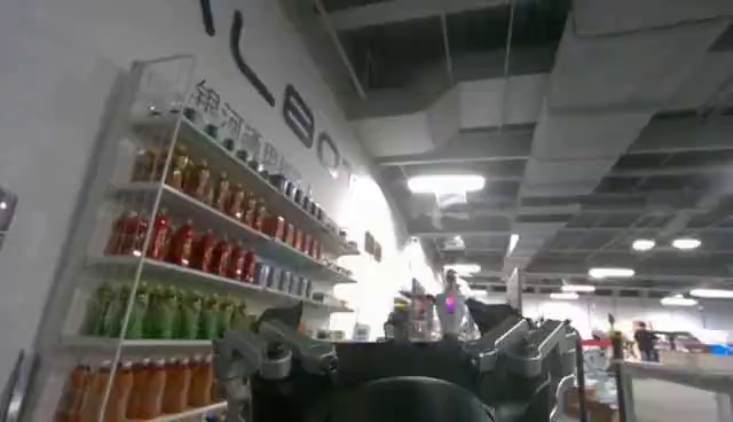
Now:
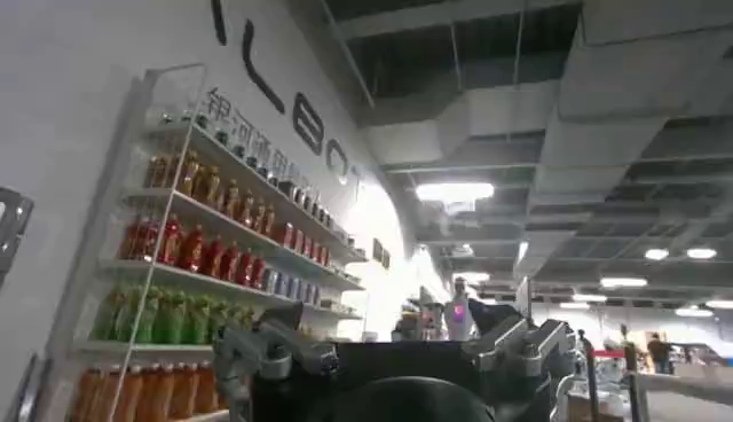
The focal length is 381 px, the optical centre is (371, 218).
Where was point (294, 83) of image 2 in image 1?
[285, 74]
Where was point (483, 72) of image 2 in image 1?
[474, 64]
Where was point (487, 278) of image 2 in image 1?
[478, 269]
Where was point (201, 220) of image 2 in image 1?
[190, 214]
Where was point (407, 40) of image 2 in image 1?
[398, 32]
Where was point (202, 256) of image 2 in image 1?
[192, 250]
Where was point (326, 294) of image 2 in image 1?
[318, 287]
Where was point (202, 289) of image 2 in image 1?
[192, 284]
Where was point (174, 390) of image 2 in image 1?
[166, 385]
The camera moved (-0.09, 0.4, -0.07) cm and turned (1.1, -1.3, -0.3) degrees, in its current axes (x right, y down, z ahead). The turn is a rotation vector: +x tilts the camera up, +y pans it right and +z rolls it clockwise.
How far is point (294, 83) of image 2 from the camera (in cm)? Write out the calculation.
In image 1: (285, 74)
Lens distortion: small
With the camera's turn undone = (285, 74) rotated by (-1.1, 1.3, 0.3) degrees = (295, 83)
Parallax in x = 295 - 294 = 1 px, too small to triangulate
Depth by eye ~ 328.6 cm
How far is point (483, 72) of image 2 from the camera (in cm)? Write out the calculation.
In image 1: (474, 64)
Lens distortion: small
With the camera's turn undone = (474, 64) rotated by (-1.1, 1.3, 0.3) degrees = (483, 72)
Parallax in x = 483 - 483 = 0 px, too small to triangulate
Depth by eye ~ 399.5 cm
